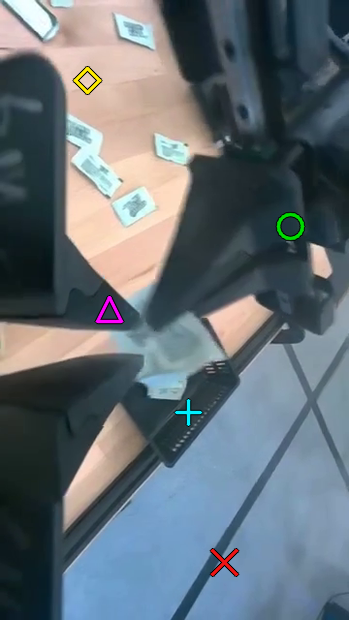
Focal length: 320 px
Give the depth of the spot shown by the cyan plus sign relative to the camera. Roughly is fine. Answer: The range from the camera to the spot shown by the cyan plus sign is 425 mm.
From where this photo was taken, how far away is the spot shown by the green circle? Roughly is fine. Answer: From where the picture was taken, the spot shown by the green circle is about 130 mm away.
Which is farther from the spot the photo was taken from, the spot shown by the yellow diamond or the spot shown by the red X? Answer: From the camera's viewpoint, the farther of the spot shown by the yellow diamond and the spot shown by the red X is the spot shown by the red X.
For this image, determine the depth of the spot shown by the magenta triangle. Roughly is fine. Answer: The depth of the spot shown by the magenta triangle is 80 mm.
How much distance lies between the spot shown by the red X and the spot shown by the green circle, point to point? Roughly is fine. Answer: The distance from the spot shown by the red X to the spot shown by the green circle is 2006 mm.
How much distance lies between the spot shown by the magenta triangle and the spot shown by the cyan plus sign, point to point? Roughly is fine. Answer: Measured point to point, the spot shown by the magenta triangle and the spot shown by the cyan plus sign are 375 mm apart.
